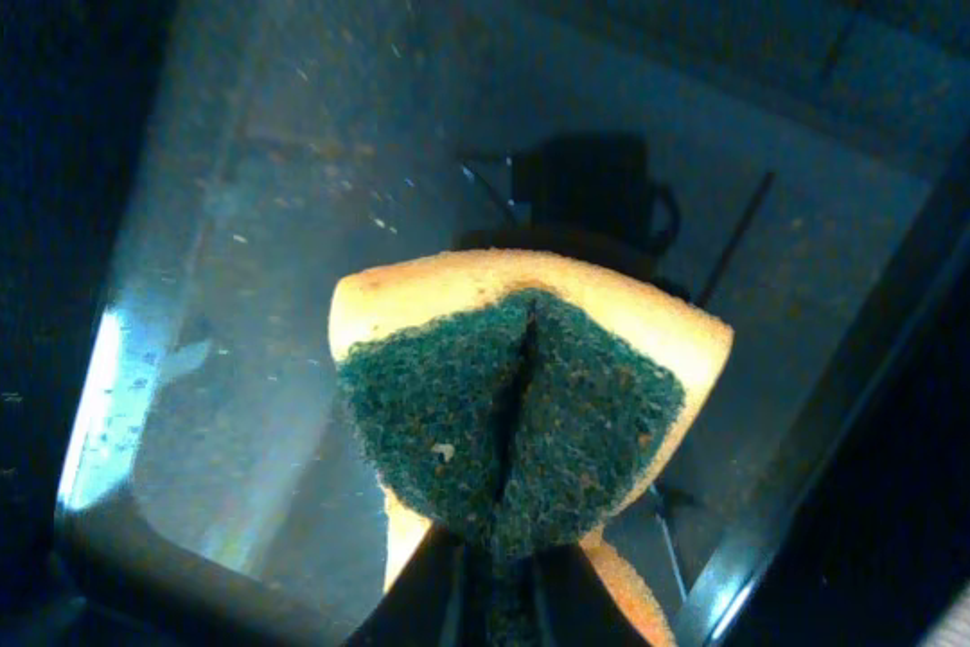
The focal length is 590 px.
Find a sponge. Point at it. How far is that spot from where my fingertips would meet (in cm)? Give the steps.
Where the fingertips would meet: at (491, 531), depth ≈ 9.5 cm
Sponge: at (530, 367), depth ≈ 7.8 cm
Ahead = object depth - fingertip depth = 7.8 - 9.5 = -1.7 cm
Right of the fingertips ≈ 0.5 cm
Down from the fingertips ≈ -2.8 cm
Distance = sqrt(ahead^2 + right^2 + down^2) = sqrt((-1.7)^2 + 0.5^2 + (-2.8)^2) = 3.3 cm
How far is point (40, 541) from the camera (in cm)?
15.6
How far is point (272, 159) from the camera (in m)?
0.131
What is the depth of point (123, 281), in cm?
14.2
